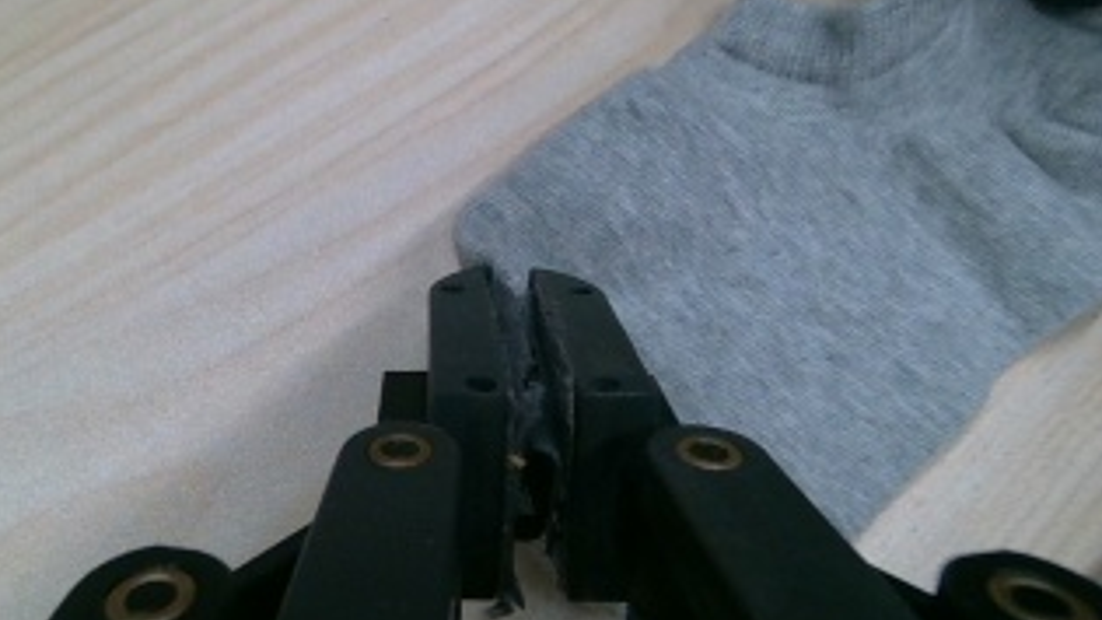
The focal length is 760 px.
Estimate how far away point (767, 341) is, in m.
0.112
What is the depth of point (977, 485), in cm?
12.4
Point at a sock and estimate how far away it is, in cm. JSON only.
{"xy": [862, 194], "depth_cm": 12.9}
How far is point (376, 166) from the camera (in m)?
0.137
